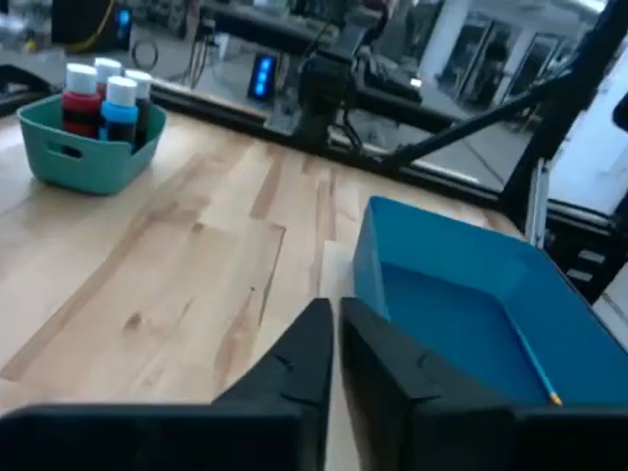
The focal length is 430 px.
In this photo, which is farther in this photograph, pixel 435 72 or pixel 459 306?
pixel 435 72

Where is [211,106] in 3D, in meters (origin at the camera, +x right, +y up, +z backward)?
(-0.179, 0.224, -0.733)

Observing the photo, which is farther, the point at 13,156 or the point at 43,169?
the point at 13,156

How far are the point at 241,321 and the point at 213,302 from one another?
0.089 feet

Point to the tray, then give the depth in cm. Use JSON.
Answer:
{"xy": [438, 308], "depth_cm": 41.5}

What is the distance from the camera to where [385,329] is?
0.282 ft

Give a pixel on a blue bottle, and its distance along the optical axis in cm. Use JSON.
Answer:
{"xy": [122, 118], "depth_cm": 40.7}

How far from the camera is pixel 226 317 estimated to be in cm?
31.5

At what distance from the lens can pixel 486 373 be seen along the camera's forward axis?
0.349m

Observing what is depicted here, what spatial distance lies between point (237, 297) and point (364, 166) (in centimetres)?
44.0

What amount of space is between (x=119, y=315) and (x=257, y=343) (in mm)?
96

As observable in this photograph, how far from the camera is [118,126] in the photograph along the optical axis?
408mm

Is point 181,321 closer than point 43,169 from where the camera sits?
Yes

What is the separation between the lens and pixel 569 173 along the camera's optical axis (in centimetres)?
403.0

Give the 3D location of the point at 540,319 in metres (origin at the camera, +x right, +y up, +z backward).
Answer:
(0.209, -0.078, -0.396)

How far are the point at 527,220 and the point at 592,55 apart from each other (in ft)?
0.823

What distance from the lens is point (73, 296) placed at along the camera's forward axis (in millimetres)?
285

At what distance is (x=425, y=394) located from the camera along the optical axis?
0.199 feet

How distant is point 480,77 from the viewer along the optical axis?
4.972m
